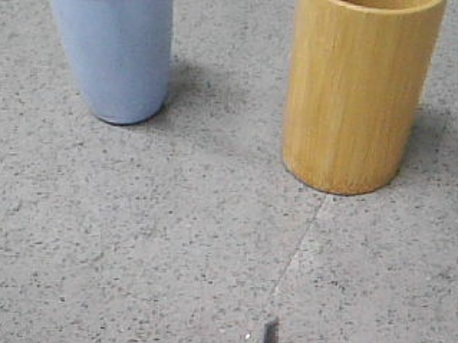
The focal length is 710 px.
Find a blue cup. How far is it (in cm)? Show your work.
Position in the image: (115, 35)
Endpoints: (61, 42), (172, 11)
Span in the image = √((172 − 61)² + (42 − 11)²) = 115 px
Physical span ≈ 7.2 cm
Distance from the camera = focal length × physical span ÷ span in the image = 710 × 7.2 ÷ 115 = 44.5 cm
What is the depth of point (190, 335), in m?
0.37
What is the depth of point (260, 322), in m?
0.38
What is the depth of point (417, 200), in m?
0.45
